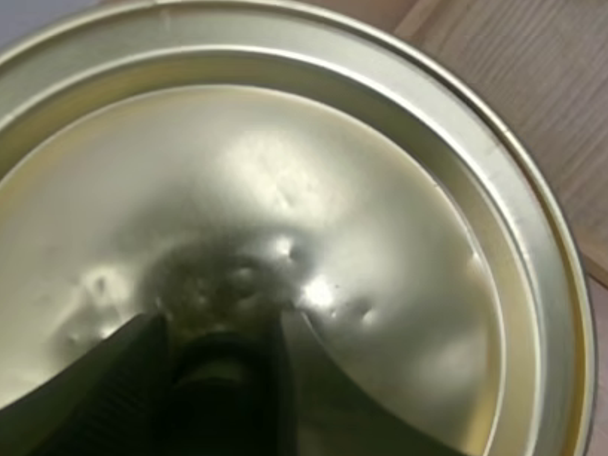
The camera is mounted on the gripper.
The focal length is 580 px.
Could you estimate how far the spot at pixel x=345, y=210 is from the camera? Roughly is fine.
Answer: It's 0.14 meters away.
need distance the spot at pixel x=159, y=274 to the spot at pixel x=345, y=210
Roughly is fine.
Answer: Close to 0.05 meters.
The spot at pixel x=159, y=274 — depth? Roughly is fine.
Answer: I'd say 0.14 meters.
What's the distance from my viewpoint to the spot at pixel x=562, y=269? Roughly is fine.
Answer: Approximately 0.14 meters.
Which one is closer up, the spot at pixel x=17, y=431 or the spot at pixel x=79, y=312?
Answer: It looks like the spot at pixel x=17, y=431 is nearer.
How far apart are the spot at pixel x=17, y=431 and the spot at pixel x=510, y=287 in real space, point to point? Roughly is fine.
Answer: It's about 0.11 meters.
Find the real distance, not the image one, between the spot at pixel x=562, y=269 and the spot at pixel x=79, y=312. Roughly is fine.
Answer: ~0.12 meters
How far away does the spot at pixel x=248, y=268 sit from the point where this was shot? Roughly is fine.
Answer: Depth: 0.14 meters.
